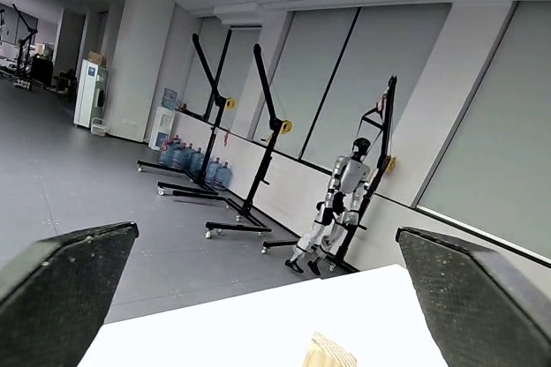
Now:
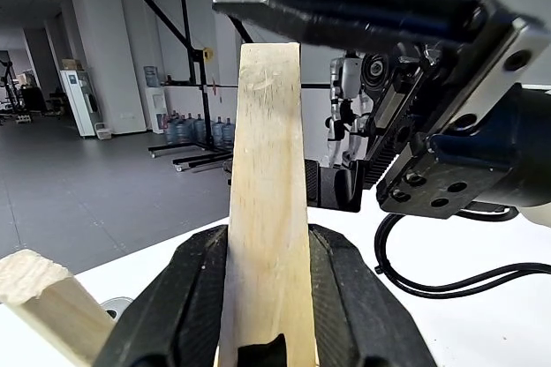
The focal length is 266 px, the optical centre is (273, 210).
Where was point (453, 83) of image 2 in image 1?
out of view
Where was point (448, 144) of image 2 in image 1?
out of view
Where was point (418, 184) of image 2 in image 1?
out of view
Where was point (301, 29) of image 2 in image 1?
moved
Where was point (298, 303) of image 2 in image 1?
out of view
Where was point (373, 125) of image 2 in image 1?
out of view
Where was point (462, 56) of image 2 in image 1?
out of view
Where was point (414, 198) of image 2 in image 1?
out of view
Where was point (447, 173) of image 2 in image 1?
out of view
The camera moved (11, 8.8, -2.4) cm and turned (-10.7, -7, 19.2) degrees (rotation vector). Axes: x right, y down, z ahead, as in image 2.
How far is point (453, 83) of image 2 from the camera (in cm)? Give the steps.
Same point in image 1: out of view, so can't triangulate
Depth by eye: about 9.6 cm
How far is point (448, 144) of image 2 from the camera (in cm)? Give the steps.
Same point in image 1: out of view, so can't triangulate
Depth by eye: about 9.5 cm
